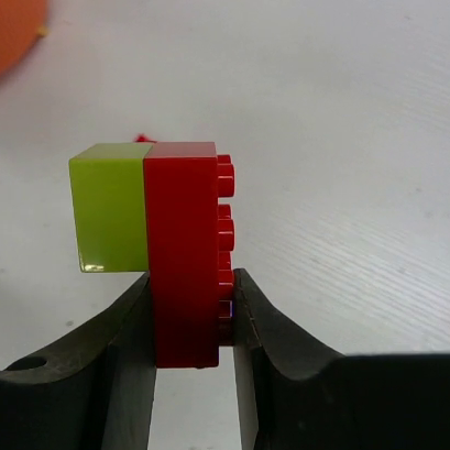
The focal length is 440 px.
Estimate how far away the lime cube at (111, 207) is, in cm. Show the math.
Real size ≈ 1.9 cm
Opposite edges: (73, 207), (144, 207)
Apparent size = 144 - 73 = 71 px
Depth = focal length × real size / apparent size = 440 × 1.9 / 71 = 11.8 cm
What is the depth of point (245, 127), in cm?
33.3
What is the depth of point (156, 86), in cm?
34.9
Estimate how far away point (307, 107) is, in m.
0.33
